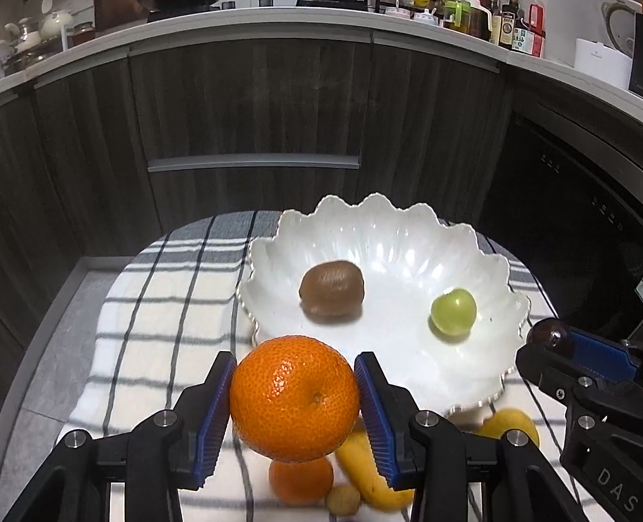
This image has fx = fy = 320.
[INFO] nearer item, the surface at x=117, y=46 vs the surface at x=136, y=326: The surface at x=136, y=326.
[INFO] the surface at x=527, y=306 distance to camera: 26.0 cm.
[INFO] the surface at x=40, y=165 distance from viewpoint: 64.4 cm.
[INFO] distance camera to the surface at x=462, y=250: 35.3 cm.
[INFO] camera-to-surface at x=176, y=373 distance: 25.7 cm.
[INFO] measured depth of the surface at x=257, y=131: 73.6 cm.
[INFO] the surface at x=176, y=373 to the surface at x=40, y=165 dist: 91.2 cm.
